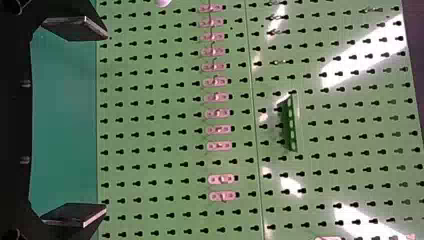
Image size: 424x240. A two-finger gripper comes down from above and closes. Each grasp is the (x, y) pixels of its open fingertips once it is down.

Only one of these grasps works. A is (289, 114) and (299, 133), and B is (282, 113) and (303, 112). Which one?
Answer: B

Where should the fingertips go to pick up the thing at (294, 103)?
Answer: [[282, 116], [303, 120]]

